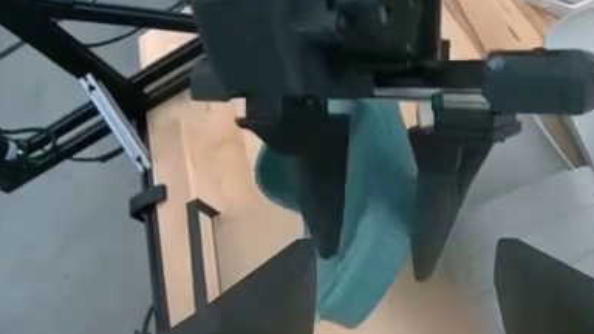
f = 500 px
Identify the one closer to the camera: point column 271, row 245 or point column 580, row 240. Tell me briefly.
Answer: That's point column 580, row 240.
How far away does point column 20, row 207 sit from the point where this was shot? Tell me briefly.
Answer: About 91.9 inches from the camera.
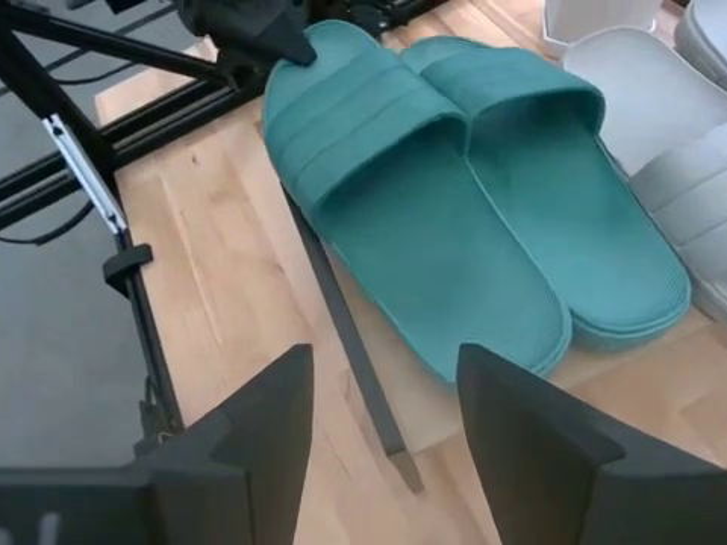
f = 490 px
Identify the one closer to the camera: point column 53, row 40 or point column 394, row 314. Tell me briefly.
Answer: That's point column 394, row 314.
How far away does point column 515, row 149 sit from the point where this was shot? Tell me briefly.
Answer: About 13.4 inches from the camera.
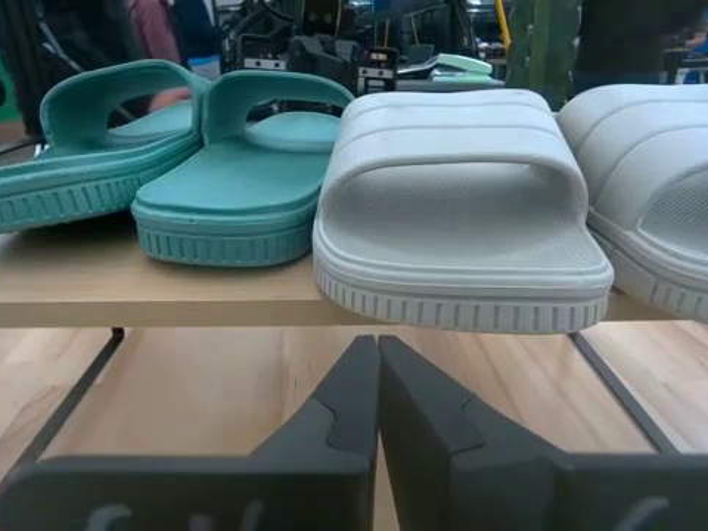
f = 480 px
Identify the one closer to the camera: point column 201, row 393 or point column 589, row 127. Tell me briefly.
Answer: That's point column 589, row 127.
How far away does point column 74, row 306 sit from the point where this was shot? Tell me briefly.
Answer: About 7.3 inches from the camera.
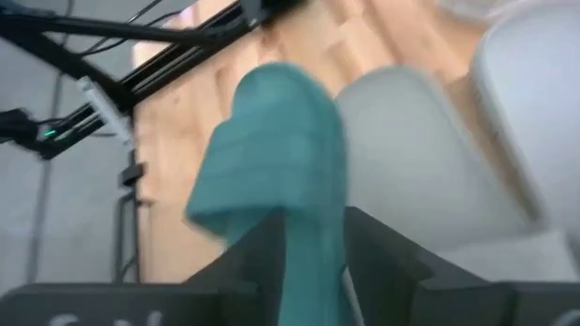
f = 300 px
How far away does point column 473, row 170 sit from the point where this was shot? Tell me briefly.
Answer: About 6.9 inches from the camera.
